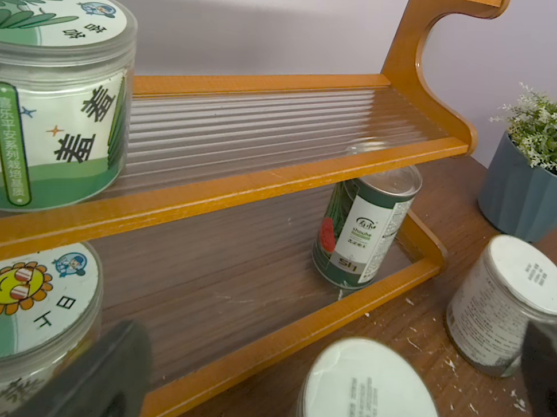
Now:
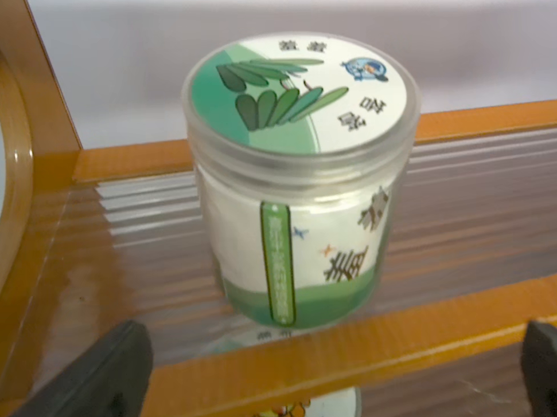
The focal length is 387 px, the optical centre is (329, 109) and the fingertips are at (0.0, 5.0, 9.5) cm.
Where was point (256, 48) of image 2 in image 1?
out of view
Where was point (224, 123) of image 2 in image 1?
out of view
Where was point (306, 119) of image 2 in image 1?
[35, 28]
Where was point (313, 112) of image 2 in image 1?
[42, 26]
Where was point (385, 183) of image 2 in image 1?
[106, 81]
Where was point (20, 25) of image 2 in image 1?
out of view
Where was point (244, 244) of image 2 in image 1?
out of view
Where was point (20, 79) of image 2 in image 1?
out of view
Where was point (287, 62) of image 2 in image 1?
out of view
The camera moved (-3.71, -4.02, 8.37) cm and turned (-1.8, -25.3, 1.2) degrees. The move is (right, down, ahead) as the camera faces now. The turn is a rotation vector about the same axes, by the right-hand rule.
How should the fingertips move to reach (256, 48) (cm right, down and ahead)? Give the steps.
In image 1: out of view, so can't triangulate
Estimated depth ≈ 15.1 cm
Right of the camera ≈ -2.8 cm
Down from the camera ≈ -2.2 cm
Offset = (right, down, depth) - fingertips = (-2.8, -2.2, 15.1) - (0.0, 5.0, 9.5) = (-2.8, -7.2, 5.6) cm
Is that point where the fingertips would close? no
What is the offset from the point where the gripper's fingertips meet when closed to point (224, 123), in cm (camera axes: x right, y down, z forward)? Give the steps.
In image 1: out of view, so can't triangulate
Estimated depth ≈ 11.7 cm
Right of the camera = (x - centre x) * depth / focal length = (224 - 329) * 11.7 / 387 = -3.2 cm
Down from the camera = (y - centre y) * depth / focal length = (123 - 109) * 11.7 / 387 = 0.4 cm
Offset = (right, down, depth) - fingertips = (-3.2, 0.4, 11.7) - (0.0, 5.0, 9.5) = (-3.2, -4.6, 2.2) cm
Is that point where the fingertips would close? no
